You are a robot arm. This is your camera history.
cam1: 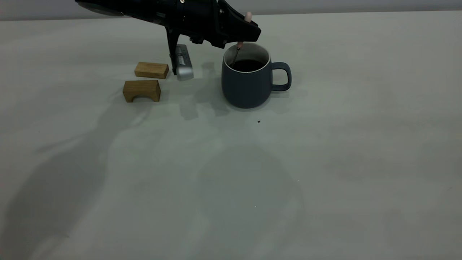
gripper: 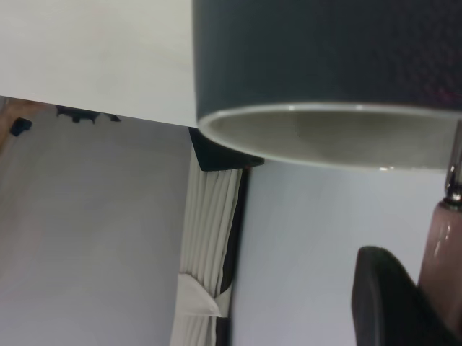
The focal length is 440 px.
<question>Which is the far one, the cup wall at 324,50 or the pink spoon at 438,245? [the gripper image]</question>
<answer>The pink spoon.</answer>
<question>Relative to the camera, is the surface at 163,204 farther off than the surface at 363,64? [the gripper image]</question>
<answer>Yes.</answer>
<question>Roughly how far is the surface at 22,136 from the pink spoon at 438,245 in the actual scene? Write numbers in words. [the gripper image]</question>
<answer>Forty-nine inches.</answer>
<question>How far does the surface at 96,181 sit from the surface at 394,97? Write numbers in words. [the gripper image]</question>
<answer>Forty-nine inches.</answer>
